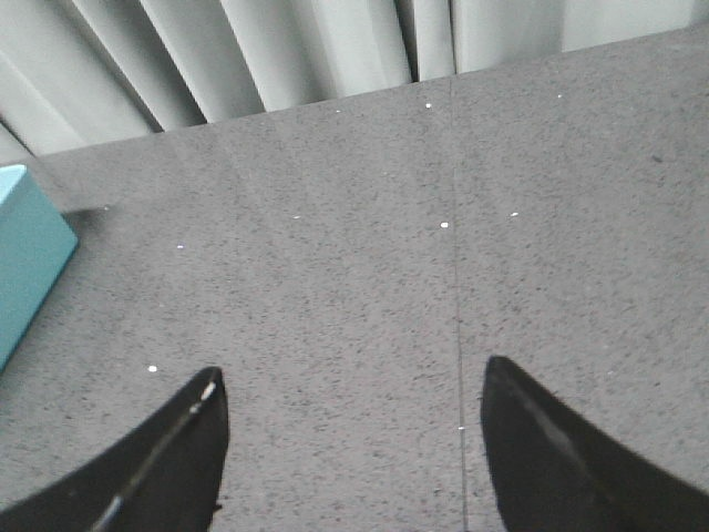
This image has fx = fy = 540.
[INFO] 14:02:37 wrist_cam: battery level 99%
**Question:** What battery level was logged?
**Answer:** 99%

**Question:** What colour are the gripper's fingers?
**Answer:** The gripper's fingers are black.

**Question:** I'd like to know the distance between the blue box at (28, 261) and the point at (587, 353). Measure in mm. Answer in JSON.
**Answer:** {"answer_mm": 507}

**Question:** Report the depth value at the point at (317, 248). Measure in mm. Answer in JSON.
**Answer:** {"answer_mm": 504}

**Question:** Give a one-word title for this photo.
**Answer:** Countertop

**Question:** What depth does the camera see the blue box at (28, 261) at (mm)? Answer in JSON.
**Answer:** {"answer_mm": 538}

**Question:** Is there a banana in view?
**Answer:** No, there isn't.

